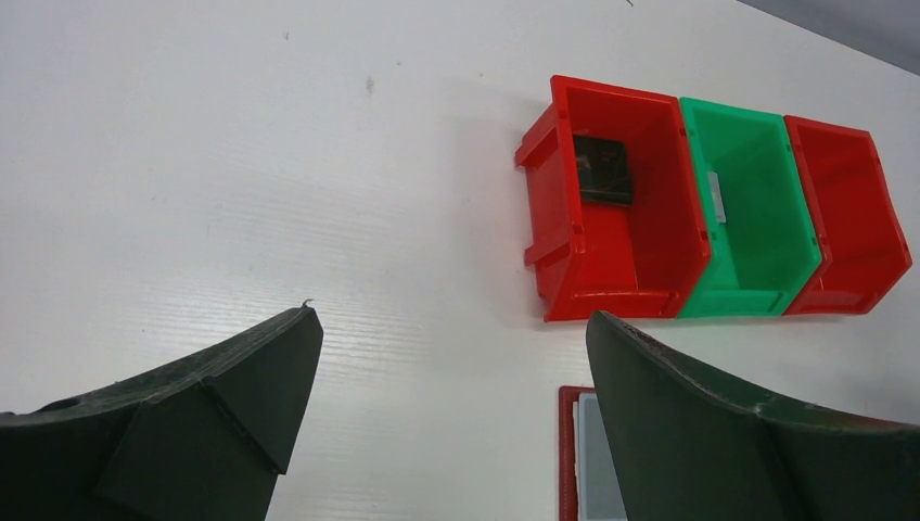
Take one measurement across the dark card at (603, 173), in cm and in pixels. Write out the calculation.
Real size ≈ 5.9 cm
Opposite edges: (599, 138), (608, 202)
Size in pixels = √((608 - 599)² + (202 - 138)²) = 65 px
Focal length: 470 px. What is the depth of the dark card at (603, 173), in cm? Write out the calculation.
Depth = focal length × real size / size in pixels = 470 × 5.9 / 65 = 42.7 cm
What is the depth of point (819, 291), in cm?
42.8
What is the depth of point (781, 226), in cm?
41.8
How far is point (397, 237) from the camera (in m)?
0.360
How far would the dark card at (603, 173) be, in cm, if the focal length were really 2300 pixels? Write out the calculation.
Depth = focal length × real size / size in pixels = 2300 × 5.9 / 65 = 208.8 cm
